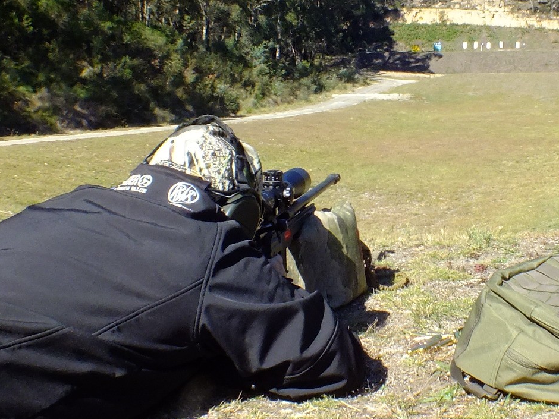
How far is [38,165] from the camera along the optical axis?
16.1 metres

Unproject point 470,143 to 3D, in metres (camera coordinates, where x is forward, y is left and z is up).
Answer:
(22.81, -4.99, 1.73)

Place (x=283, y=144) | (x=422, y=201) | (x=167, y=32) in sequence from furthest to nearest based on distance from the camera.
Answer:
(x=167, y=32), (x=283, y=144), (x=422, y=201)

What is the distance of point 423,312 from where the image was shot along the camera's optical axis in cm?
449

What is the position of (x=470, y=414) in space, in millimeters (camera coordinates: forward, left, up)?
(3263, -707, -762)

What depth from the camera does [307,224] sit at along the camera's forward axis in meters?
4.52

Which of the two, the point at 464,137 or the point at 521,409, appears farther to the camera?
the point at 464,137

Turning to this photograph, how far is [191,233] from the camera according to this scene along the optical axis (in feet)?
10.1

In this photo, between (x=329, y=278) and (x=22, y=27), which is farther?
(x=22, y=27)

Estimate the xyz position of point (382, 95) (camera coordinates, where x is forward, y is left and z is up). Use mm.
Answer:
(42371, -4938, 5516)

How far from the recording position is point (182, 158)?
3.59m

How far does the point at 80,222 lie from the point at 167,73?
3109 cm

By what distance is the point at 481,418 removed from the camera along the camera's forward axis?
127 inches

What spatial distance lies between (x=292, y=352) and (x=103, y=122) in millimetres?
26021

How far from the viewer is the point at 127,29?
3382cm

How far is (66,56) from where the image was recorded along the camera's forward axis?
30100 mm

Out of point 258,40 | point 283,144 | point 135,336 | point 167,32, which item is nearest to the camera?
point 135,336

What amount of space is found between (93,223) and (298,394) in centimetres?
98

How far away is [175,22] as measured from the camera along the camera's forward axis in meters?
42.2

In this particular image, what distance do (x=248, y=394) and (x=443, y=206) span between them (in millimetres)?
10481

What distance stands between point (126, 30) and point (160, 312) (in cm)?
3196

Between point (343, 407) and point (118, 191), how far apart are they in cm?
116

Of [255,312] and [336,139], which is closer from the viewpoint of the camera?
[255,312]
